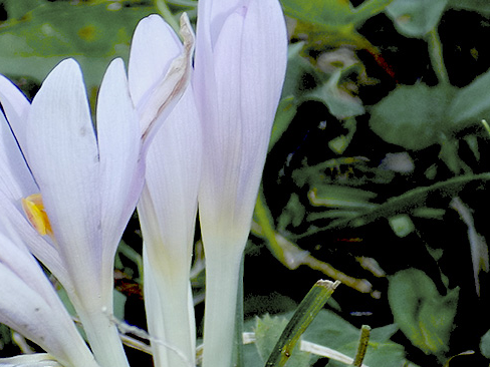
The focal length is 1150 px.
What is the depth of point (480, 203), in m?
0.280
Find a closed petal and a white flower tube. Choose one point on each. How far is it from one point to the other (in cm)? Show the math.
Closed petal: at (69, 175), depth ≈ 19.4 cm
White flower tube: at (231, 139), depth ≈ 21.1 cm
Offset across the image ≈ 3.0 cm
Depth offset = 21.1 − 19.4 = 1.7 cm
Distance = √(offset across the image² + depth offset²) = √(3.0² + 1.7²) = 3.4 cm
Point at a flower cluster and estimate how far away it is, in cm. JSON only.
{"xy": [71, 226], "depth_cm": 19.9}
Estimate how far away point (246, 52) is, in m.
0.205
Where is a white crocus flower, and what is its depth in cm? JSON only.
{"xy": [172, 240], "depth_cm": 21.6}
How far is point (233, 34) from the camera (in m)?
0.204
